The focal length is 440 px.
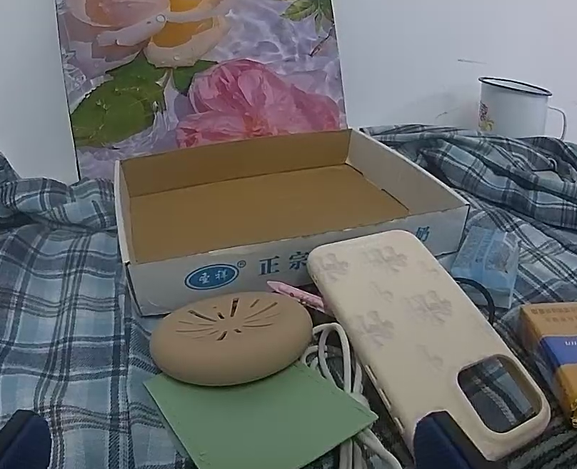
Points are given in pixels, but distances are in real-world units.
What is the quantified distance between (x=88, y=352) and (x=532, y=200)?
1.300 feet

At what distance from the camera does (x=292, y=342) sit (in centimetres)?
19.4

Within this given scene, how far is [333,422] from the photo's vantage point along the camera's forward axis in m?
0.159

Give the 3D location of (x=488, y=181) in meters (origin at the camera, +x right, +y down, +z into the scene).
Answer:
(0.199, -0.056, 0.403)

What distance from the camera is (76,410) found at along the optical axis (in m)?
0.180

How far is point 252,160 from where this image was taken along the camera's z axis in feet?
1.371

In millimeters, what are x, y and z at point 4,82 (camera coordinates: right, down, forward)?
(-312, -185, 402)

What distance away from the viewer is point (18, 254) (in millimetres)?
286

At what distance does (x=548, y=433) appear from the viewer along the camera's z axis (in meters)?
0.154

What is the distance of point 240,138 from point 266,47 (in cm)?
10.4

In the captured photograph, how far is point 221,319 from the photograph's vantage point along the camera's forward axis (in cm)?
21.8

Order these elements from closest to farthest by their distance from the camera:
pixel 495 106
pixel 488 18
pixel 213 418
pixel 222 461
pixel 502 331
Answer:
pixel 222 461 → pixel 213 418 → pixel 502 331 → pixel 495 106 → pixel 488 18

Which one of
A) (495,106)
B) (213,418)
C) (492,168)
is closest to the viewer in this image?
(213,418)

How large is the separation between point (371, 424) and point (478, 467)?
0.083 meters

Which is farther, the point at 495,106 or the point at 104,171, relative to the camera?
the point at 495,106

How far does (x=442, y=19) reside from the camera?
0.548 metres

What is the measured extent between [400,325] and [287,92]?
326 mm

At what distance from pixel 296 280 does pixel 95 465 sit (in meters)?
0.161

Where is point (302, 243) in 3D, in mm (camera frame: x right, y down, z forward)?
(8, 5, 257)

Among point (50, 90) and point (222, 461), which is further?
point (50, 90)

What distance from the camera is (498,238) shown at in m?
0.277

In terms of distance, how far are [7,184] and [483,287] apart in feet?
1.296
